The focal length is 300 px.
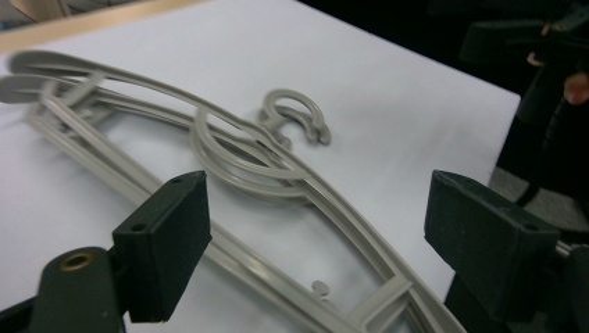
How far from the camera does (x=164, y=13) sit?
462 millimetres

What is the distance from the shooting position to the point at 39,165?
245mm

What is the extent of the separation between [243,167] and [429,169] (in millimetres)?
197

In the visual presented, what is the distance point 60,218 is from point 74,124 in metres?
0.075

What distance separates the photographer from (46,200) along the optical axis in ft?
0.741

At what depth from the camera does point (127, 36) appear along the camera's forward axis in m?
0.399

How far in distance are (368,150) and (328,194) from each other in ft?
0.314

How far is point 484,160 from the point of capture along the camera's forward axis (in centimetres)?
34.2

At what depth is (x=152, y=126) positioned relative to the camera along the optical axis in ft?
0.968

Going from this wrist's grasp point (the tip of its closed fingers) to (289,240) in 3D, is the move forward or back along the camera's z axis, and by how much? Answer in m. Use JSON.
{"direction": "forward", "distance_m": 0.125}

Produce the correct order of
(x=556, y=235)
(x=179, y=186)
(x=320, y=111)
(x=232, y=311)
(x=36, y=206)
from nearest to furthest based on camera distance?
(x=556, y=235) < (x=179, y=186) < (x=232, y=311) < (x=36, y=206) < (x=320, y=111)

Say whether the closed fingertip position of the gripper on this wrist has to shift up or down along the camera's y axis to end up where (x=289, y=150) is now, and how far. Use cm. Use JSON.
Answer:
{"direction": "up", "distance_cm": 2.4}

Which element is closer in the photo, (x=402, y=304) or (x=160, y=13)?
(x=402, y=304)

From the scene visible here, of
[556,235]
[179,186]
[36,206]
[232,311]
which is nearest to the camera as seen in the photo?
[556,235]

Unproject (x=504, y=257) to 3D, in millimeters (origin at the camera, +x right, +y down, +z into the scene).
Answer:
(49, 21, 70)

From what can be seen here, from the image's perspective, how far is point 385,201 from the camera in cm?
27.9

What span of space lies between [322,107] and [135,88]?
0.698 feet

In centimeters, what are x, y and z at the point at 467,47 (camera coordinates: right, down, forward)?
(10.9, -7.5, 18.9)

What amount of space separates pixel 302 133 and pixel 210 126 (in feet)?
0.320

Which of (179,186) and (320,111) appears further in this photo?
(320,111)

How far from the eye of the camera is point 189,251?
85 millimetres

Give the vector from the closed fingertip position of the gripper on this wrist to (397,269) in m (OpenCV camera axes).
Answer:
(0.064, 0.066, 0.102)

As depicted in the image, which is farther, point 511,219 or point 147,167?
point 147,167

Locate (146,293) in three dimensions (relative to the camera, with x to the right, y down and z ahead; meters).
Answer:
(-0.034, 0.029, 0.068)

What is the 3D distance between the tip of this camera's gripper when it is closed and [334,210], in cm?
14.0

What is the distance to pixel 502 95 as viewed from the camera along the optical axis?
44.6cm

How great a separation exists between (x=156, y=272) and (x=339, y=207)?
7.54 inches
